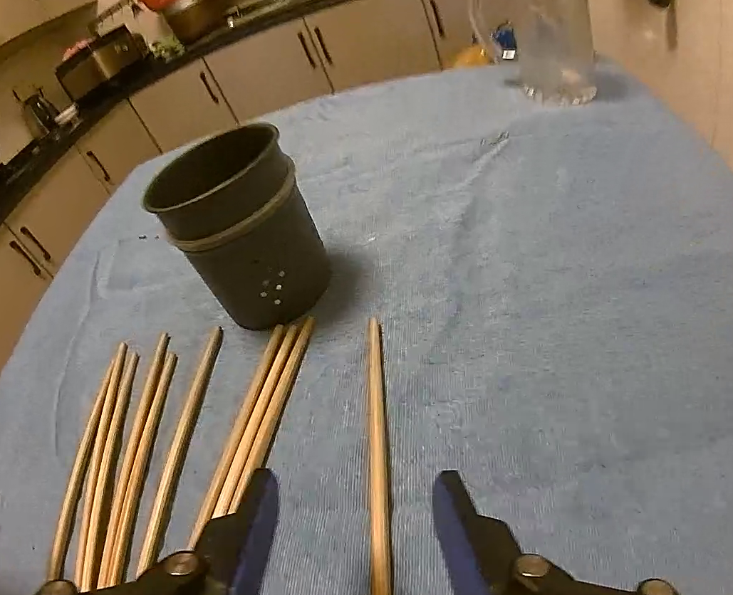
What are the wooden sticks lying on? The wooden sticks are lying on the blue cloth.
the depth at the holder at column 247, row 238? Answer in cm. The depth of the holder at column 247, row 238 is 21.2 cm.
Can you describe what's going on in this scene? A dark cup-shaped holder stands on a table covered with a blue cloth, with several wooden sticks like chopsticks laid out in front of it. Two gripper fingers reach in from the bottom edge, on either side of a single stick. Behind the table are kitchen cabinets with dark handles and a counter with items on it.
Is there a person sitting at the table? No, nobody is visible.
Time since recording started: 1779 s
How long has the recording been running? 1779 s
